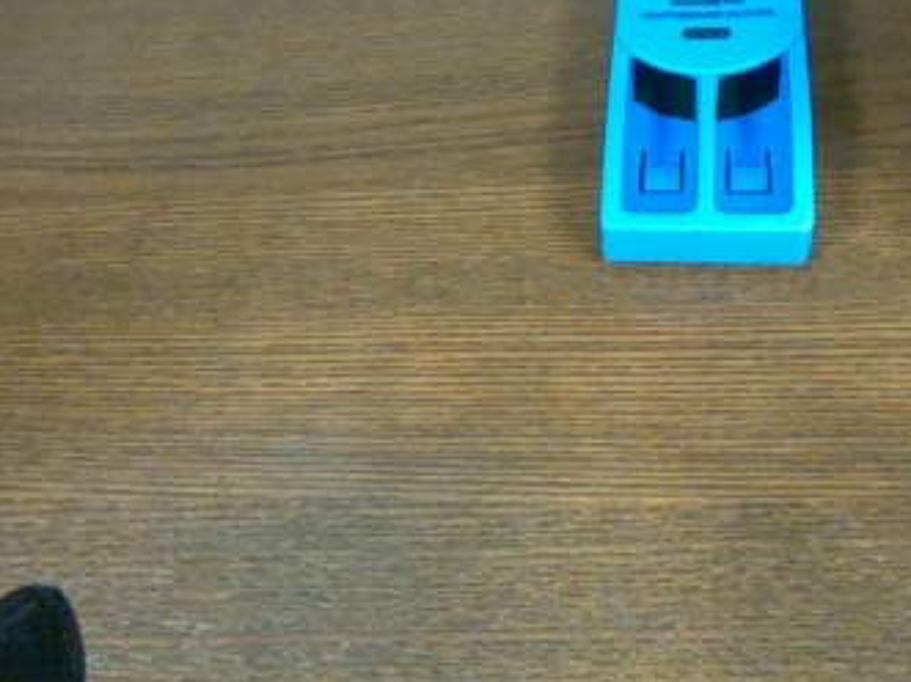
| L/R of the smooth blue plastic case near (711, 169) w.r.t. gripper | right |
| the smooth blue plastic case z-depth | 8.9 in |
